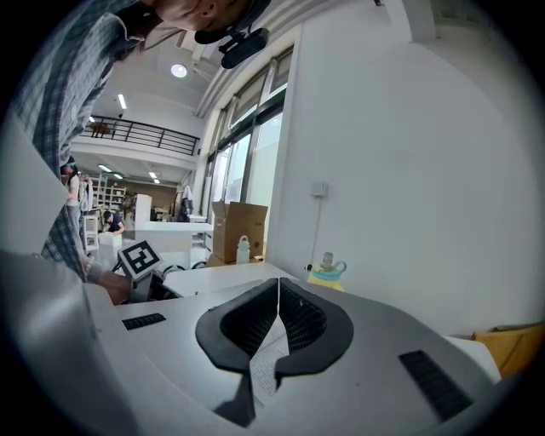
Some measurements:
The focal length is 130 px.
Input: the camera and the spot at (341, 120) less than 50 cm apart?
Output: No.
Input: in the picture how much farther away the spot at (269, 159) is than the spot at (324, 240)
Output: That's about 91.3 cm.
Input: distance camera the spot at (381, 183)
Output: It's about 46.6 cm away.
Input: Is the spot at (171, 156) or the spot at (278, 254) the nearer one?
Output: It's the spot at (278, 254).
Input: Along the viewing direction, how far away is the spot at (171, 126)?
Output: That's 344.6 cm.
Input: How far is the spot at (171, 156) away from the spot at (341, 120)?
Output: Approximately 530.2 cm.
